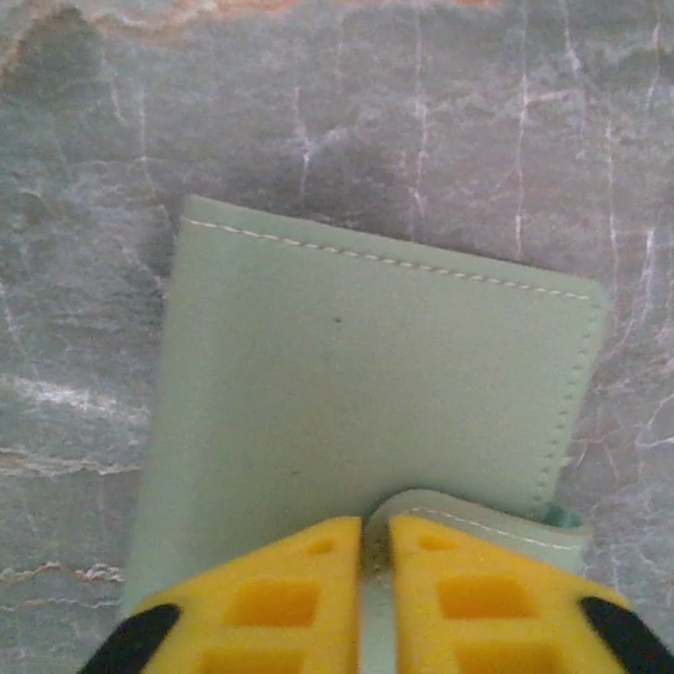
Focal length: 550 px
how far forward along the gripper's pointing direction is the card holder @ column 368, row 381 relative to the finger tips
0.014 m.
how much to move the arm left or right and up or down so it lines up with the card holder @ column 368, row 381
Left: 0.001 m and up: 0.023 m.
